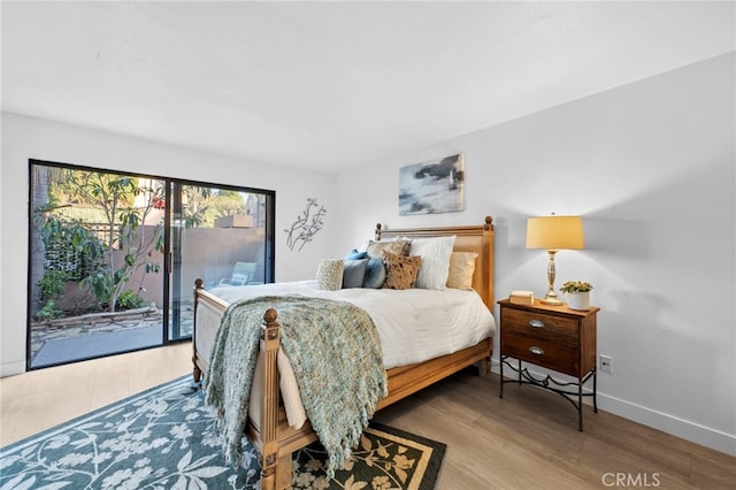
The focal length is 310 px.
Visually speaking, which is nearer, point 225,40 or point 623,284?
point 225,40

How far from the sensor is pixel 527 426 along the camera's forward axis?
2.11 m

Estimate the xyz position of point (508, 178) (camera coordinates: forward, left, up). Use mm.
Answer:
(2926, -1319, 619)

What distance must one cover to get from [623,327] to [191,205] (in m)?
4.47

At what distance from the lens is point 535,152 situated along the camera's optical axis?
2.75 metres

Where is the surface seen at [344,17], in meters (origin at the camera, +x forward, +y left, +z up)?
(1.61, 0.12, 1.17)

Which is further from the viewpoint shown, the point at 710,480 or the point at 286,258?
the point at 286,258

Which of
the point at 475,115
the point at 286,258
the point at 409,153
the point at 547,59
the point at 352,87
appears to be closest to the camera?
the point at 547,59

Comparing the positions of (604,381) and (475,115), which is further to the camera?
(475,115)

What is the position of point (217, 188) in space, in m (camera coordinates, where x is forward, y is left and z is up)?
(4.07, 1.96, 0.74)

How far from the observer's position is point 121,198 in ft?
11.3

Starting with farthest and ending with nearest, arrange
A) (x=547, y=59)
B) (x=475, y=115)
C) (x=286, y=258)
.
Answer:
(x=286, y=258) > (x=475, y=115) > (x=547, y=59)

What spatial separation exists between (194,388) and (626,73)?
3959mm

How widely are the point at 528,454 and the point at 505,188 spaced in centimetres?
213

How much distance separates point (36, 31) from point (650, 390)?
4.36 m

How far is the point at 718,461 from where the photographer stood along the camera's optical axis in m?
1.77

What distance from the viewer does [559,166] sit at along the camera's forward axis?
102 inches

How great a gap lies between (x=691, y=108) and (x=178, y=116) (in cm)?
388

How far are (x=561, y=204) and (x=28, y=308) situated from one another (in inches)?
190

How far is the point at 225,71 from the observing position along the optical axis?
6.92 ft

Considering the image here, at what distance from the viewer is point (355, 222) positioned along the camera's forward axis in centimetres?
466

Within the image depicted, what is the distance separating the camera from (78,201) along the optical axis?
10.6 feet

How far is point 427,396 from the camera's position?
253 centimetres
